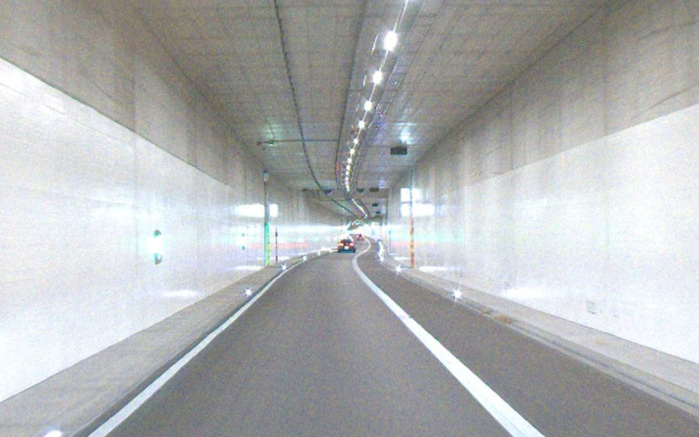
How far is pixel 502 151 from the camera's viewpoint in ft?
104

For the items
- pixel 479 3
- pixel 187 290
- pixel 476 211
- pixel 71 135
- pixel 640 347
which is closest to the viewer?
pixel 71 135

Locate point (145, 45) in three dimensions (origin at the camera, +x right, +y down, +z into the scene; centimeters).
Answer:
(-341, -277, 2113)

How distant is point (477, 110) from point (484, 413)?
26.1m

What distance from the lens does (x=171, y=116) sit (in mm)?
24934

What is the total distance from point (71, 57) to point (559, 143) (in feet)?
39.2

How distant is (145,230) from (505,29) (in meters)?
7.24

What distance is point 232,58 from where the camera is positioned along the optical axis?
2555 centimetres

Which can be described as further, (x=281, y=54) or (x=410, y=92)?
(x=410, y=92)

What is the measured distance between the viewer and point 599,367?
48.9ft

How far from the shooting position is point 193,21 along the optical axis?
21219mm

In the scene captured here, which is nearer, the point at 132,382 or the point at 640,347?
the point at 132,382

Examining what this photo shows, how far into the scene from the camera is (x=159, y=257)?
22133 millimetres

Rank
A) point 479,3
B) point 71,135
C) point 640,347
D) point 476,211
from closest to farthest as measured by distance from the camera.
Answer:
point 71,135 < point 640,347 < point 479,3 < point 476,211

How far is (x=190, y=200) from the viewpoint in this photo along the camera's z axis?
92.1 ft

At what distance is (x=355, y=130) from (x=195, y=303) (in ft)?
53.9

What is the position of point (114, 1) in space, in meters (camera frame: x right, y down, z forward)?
(-3.32, -2.91, 17.79)

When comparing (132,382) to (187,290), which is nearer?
(132,382)

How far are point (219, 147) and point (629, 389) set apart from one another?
2466 cm

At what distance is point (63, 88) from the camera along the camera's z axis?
1421 centimetres

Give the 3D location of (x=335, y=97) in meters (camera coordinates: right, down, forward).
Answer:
(-0.37, -3.05, 33.23)

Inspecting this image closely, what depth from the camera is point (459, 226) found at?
41.6 metres

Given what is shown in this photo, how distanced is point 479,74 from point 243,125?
45.9 feet
